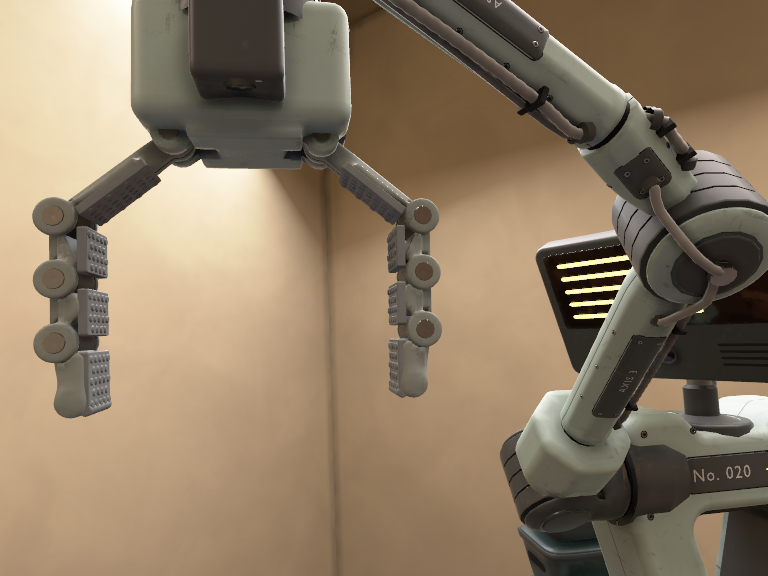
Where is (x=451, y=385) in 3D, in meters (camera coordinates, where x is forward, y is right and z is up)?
(2.019, 0.264, -0.382)

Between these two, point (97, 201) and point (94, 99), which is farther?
point (94, 99)

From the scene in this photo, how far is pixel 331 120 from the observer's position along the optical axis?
204 mm

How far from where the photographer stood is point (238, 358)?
6.459ft

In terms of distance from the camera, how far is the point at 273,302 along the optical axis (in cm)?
213.6

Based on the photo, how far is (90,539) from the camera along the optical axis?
149.1 centimetres

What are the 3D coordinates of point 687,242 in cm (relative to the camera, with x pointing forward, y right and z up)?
(31.0, 18.2, 2.7)

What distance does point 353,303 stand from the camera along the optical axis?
91.52 inches

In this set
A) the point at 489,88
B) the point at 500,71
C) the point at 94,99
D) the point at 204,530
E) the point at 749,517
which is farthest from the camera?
the point at 489,88

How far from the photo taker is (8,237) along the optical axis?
4.553 feet

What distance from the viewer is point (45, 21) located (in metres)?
1.508

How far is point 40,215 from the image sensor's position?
0.194 m

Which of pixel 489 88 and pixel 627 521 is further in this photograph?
pixel 489 88

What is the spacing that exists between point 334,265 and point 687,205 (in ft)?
6.975

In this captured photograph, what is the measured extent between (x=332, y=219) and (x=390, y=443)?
3.423 feet

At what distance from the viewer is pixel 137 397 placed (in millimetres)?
1638

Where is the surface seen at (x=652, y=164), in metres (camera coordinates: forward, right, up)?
(0.305, 0.159, 0.073)

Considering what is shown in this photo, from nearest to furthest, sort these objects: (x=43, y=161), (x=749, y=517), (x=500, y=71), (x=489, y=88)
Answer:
1. (x=500, y=71)
2. (x=749, y=517)
3. (x=43, y=161)
4. (x=489, y=88)

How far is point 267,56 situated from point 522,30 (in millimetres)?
151

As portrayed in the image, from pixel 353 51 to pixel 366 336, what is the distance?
131.9 cm

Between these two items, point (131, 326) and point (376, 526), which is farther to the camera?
point (376, 526)

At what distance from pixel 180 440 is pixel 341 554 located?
1.003 meters

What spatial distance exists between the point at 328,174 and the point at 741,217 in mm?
2250
